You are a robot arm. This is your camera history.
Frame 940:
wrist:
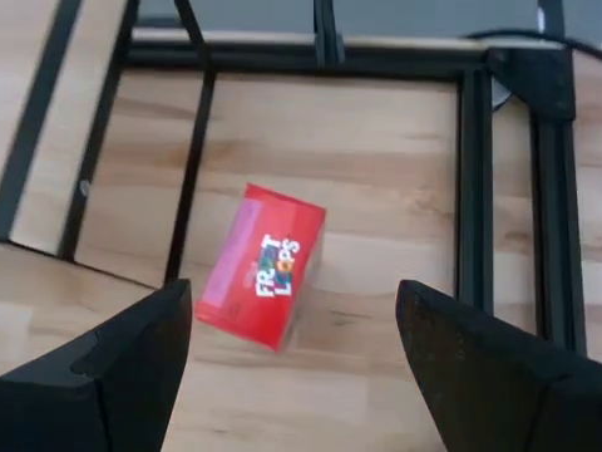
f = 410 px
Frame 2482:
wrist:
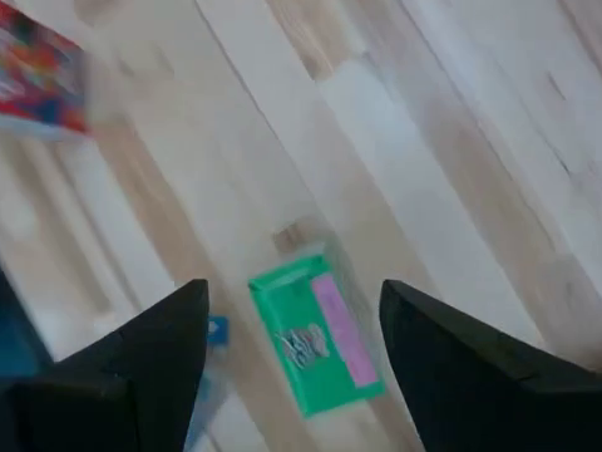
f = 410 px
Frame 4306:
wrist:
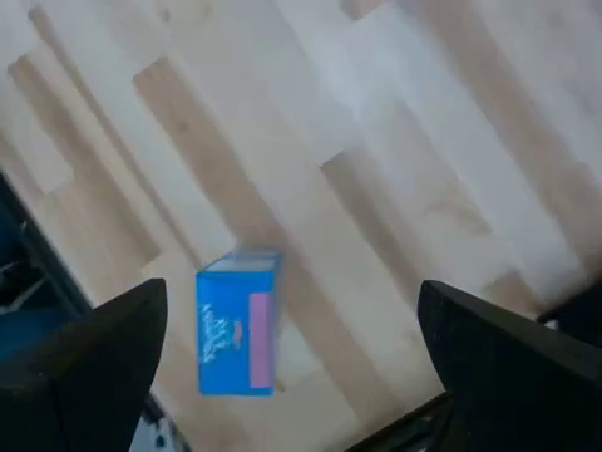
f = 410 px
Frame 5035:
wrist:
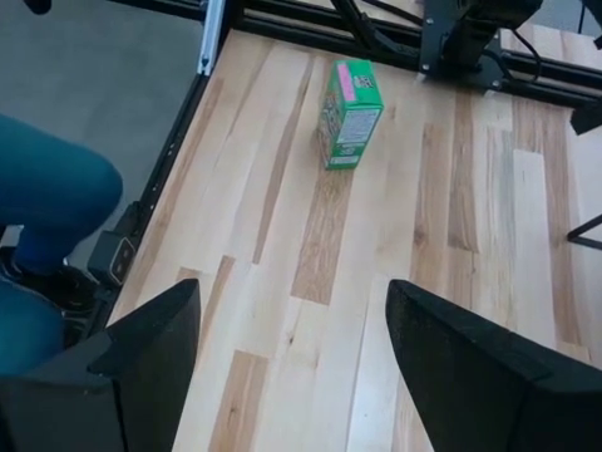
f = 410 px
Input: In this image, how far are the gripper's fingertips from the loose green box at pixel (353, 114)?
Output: 38 cm
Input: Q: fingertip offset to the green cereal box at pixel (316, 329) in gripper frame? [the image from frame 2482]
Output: Right by 2 cm, down by 5 cm, forward by 6 cm
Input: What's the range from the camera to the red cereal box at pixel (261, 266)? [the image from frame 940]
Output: 19 cm
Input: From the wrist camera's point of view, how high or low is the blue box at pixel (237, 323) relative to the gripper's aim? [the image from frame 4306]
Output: Down by 7 cm
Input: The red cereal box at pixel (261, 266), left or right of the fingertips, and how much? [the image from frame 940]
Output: Left by 1 cm
